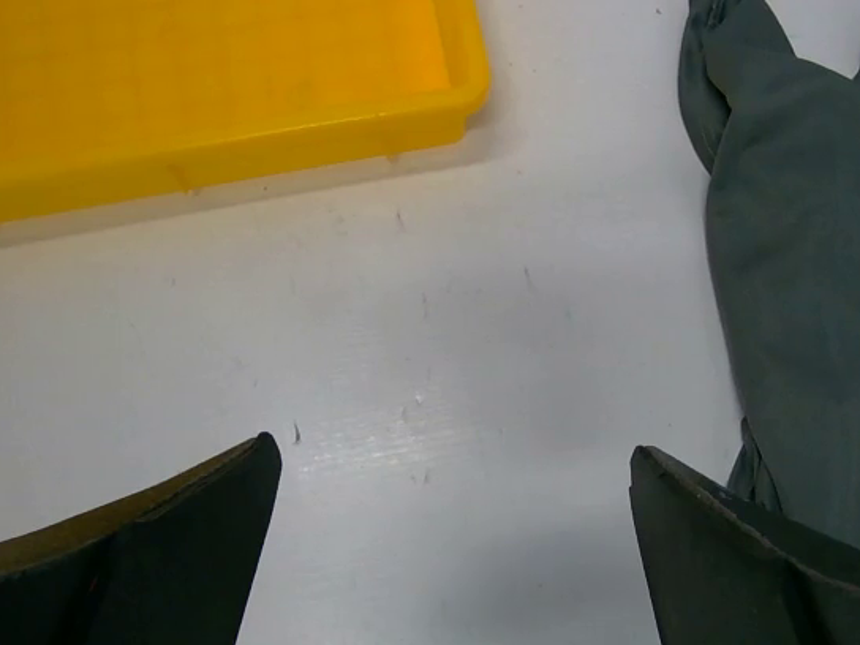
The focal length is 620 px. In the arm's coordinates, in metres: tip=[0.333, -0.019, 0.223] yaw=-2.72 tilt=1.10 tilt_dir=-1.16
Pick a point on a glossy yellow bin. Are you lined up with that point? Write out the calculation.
Glossy yellow bin: pixel (108, 101)
Going straight down, the gripper lands at: (460, 493)
Error right in the picture ~ -0.227 m
Error up in the picture ~ 0.241 m
Picture right, in the arm's axes = (cos(yaw), sin(yaw)) = (cos(-2.72), sin(-2.72)) = (-0.912, -0.409)
Picture up, in the arm's axes = (-sin(yaw), cos(yaw)) = (0.409, -0.912)
Move = error right * picture right + error up * picture up = -0.227 * (-0.912, -0.409) + 0.241 * (0.409, -0.912) = (0.306, -0.127) m
Goal = tip + move = (0.333, -0.019) + (0.306, -0.127) = (0.639, -0.146) m
Length of the move = sqrt(0.306**2 + (-0.127)**2) = 0.331 m
Lined up (within 0.02 m)? 0.331 >= 0.02, so no
